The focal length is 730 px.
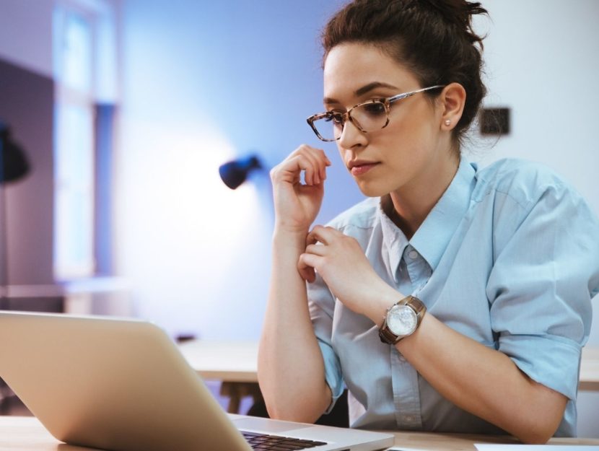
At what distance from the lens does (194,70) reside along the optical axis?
3.97m

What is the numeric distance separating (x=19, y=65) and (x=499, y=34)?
2.55 m

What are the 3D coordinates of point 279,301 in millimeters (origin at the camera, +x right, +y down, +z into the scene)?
(-36, 137, 1314)

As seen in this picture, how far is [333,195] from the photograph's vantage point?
3.53 m

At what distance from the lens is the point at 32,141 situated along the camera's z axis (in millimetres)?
3992

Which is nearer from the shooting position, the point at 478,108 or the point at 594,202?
the point at 478,108

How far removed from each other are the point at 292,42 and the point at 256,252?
3.61 feet

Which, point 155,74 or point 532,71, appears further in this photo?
point 155,74

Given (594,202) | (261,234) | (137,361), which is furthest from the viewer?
(261,234)

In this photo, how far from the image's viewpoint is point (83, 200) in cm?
434

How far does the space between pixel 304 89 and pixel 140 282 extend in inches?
57.8

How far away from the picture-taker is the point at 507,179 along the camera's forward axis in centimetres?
123

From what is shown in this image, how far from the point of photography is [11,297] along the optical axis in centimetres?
373

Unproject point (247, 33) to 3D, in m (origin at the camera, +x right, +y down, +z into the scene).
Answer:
(-0.27, -1.01, 3.81)

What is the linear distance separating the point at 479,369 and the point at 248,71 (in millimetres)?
3012

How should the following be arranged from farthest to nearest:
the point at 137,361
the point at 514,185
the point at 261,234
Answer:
the point at 261,234, the point at 514,185, the point at 137,361

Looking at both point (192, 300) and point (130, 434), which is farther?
point (192, 300)

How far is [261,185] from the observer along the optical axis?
379 centimetres

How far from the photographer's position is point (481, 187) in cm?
126

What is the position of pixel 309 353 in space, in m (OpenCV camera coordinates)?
(0.02, 0.23, 1.29)

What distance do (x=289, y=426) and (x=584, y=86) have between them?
2344 mm

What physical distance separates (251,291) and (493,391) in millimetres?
2866

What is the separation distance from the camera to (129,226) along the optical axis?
4.22m
